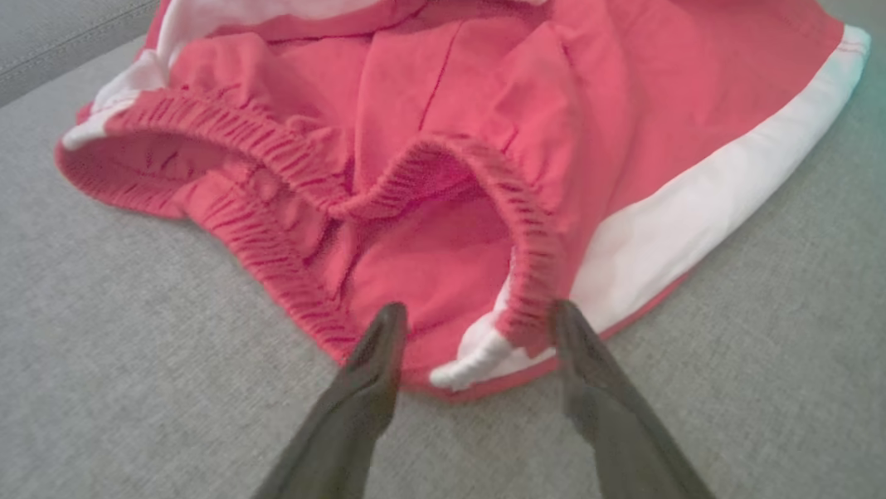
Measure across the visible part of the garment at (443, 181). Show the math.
Actual span ≈ 26.5 cm
Opposite edges: (71, 181), (782, 181)
Span in the image = 782 - 71 = 711 px
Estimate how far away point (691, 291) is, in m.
0.136
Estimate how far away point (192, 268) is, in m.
0.134
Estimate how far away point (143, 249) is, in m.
0.138
